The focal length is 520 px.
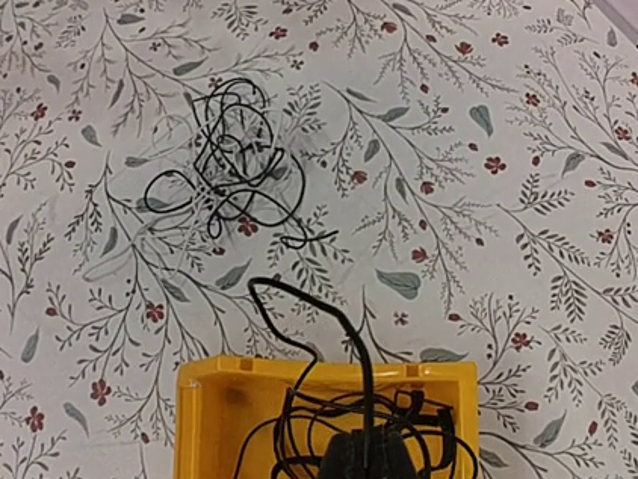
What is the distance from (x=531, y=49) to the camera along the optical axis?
17.19 inches

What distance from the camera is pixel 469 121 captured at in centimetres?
41.1

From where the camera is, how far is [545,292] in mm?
353

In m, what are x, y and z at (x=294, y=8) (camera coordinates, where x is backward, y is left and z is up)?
(-0.473, 0.027, 0.227)

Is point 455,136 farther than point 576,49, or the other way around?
point 576,49

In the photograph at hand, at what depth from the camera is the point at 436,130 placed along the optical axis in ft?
1.342

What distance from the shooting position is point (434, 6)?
46.2 centimetres

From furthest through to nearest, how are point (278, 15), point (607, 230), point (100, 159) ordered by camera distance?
1. point (278, 15)
2. point (100, 159)
3. point (607, 230)

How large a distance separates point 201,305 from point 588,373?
0.284 m

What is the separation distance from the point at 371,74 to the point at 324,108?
5.4cm

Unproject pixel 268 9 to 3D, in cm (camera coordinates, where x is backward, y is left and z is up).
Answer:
(-47.4, 5.3, 22.6)

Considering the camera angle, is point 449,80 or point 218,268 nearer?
point 218,268

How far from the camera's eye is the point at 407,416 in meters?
0.289

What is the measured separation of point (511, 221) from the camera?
1.231 feet

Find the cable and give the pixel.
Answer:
[362,358]

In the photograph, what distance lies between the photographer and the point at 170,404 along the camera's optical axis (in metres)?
0.343

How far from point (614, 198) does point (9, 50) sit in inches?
24.91

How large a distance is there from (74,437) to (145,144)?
24.6cm
